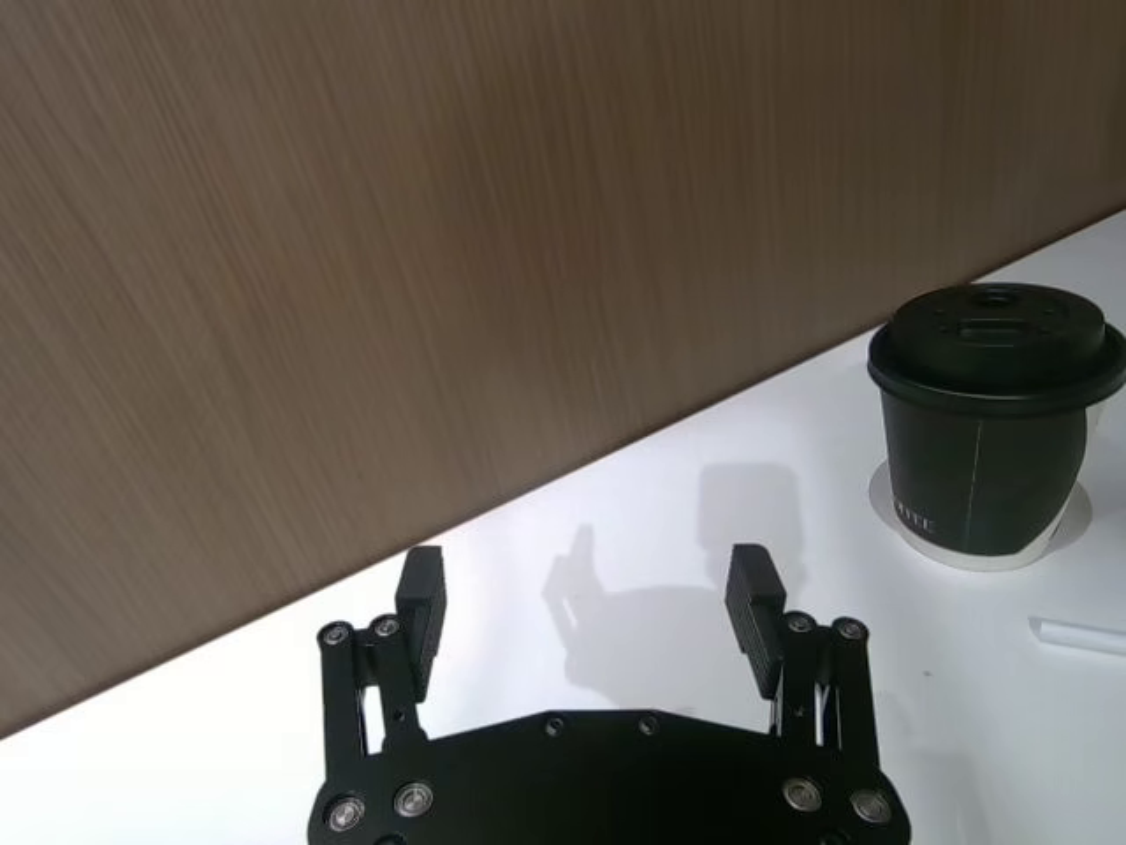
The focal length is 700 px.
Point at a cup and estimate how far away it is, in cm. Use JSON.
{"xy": [989, 432], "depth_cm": 25.6}
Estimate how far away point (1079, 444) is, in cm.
26.3
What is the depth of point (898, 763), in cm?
22.5
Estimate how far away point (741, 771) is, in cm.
11.2
